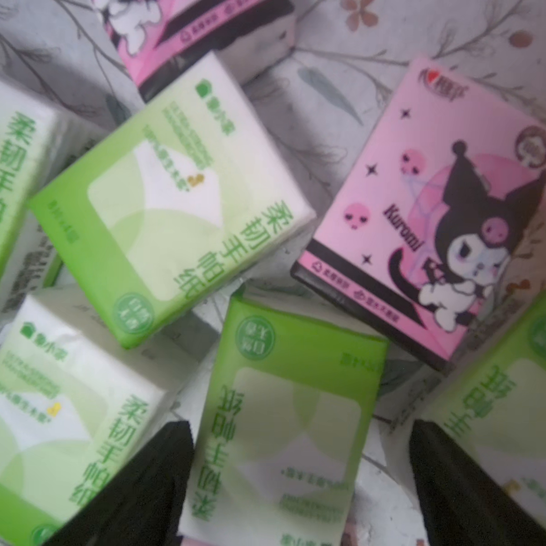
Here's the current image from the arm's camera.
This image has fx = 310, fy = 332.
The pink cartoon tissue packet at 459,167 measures 0.051 m across.
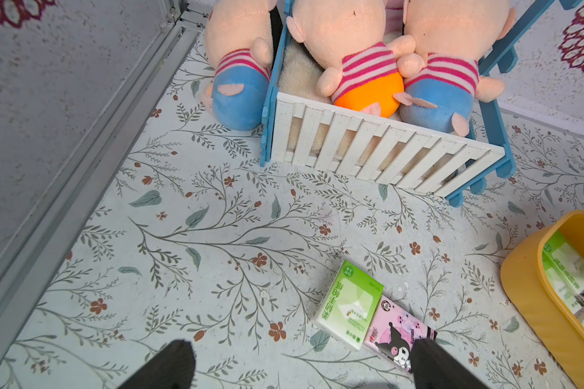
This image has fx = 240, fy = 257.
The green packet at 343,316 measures 0.054 m across.
